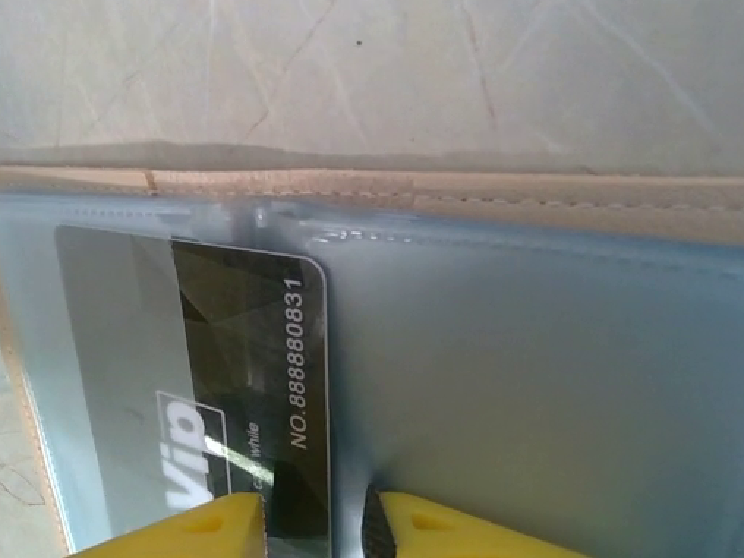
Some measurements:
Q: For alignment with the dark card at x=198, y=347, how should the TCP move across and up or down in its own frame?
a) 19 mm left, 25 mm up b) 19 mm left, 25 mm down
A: a
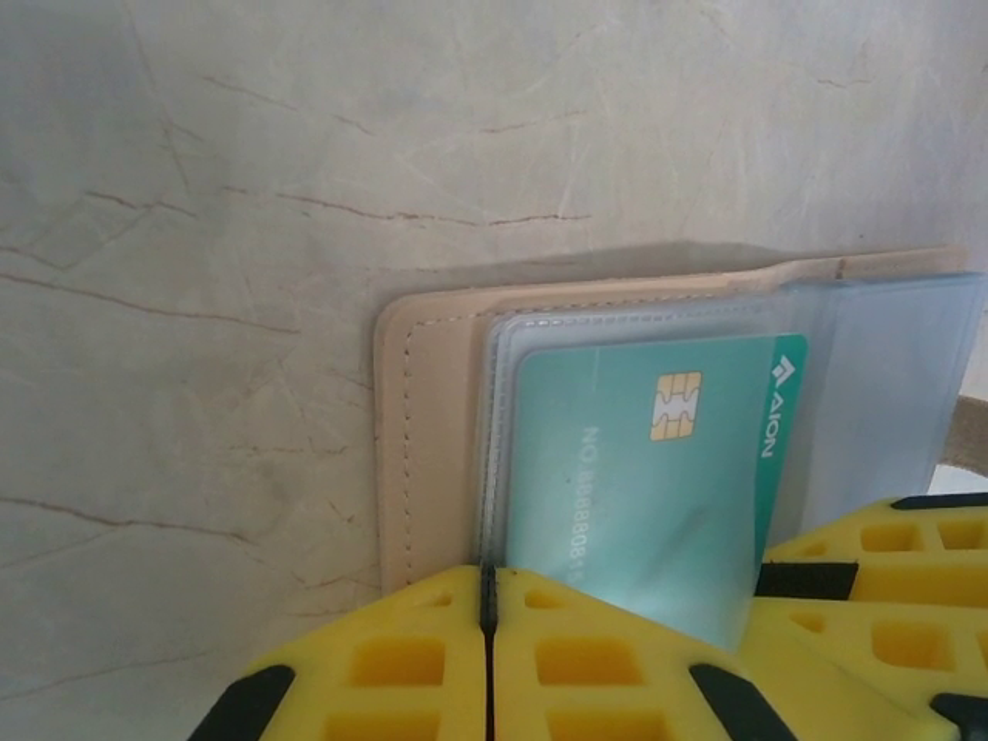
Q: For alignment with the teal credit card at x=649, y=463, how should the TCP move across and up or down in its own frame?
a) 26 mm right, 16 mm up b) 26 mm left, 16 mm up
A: a
